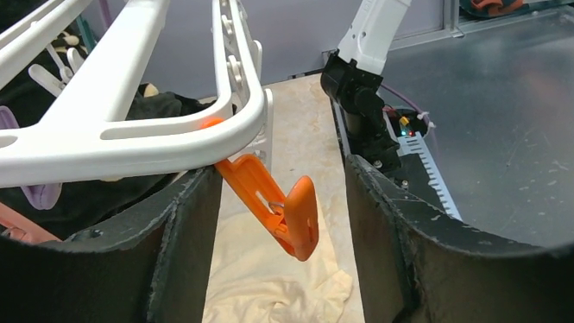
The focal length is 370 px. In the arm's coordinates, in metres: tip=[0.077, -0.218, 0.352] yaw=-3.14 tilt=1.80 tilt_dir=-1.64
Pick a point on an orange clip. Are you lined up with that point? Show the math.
Orange clip: at (277, 206)
Going straight down, the gripper lands at: (282, 164)
Offset right in the image ≈ -0.006 m
Offset up in the image ≈ -0.009 m
Image right, in the arm's axes = (cos(yaw), sin(yaw)) = (cos(-3.14), sin(-3.14)) = (-1.000, -0.002)
Image up, in the arm's axes = (-sin(yaw), cos(yaw)) = (0.002, -1.000)
Move = offset right * image right + offset up * image up = -0.006 * (-1.000, -0.002) + (-0.009) * (0.002, -1.000) = (0.006, 0.009) m
Target = tip + move = (0.077, -0.218) + (0.006, 0.009) = (0.083, -0.209) m
Distance to move = sqrt(0.006^2 + 0.009^2) = 0.011 m
Lined up (within 0.02 m)? 0.011 < 0.02, so yes
